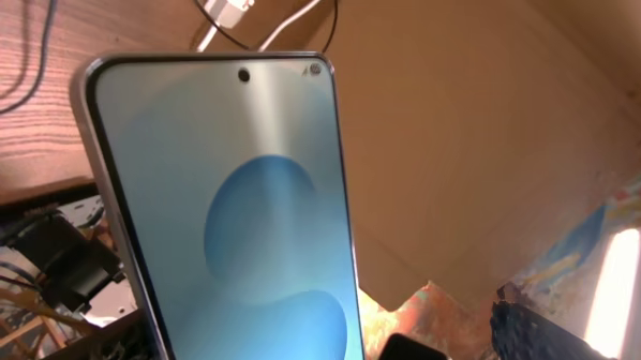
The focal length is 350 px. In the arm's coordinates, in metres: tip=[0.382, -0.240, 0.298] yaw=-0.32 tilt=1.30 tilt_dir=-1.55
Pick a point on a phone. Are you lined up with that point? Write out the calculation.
Phone: at (208, 128)
Where the gripper would land if it went straight down: (259, 249)
Gap right in the image ≈ 0.018 m, after correcting for the viewing angle (in raw pixels, the point is left of the landing spot)
Gap up in the image ≈ 0.012 m
Image right, in the arm's axes = (cos(yaw), sin(yaw)) = (cos(-0.32), sin(-0.32)) = (0.949, -0.315)
Image up, in the arm's axes = (-sin(yaw), cos(yaw)) = (0.315, 0.949)
Move = gap right · image right + gap up · image up = 0.018 · (0.949, -0.315) + 0.012 · (0.315, 0.949) = (0.021, 0.006) m
Target = tip + move = (0.382, -0.240) + (0.021, 0.006) = (0.403, -0.234) m
Distance to move = √(0.021² + 0.006²) = 0.022 m
Lined up (within 0.02 m)? 0.022 ≥ 0.02, so no
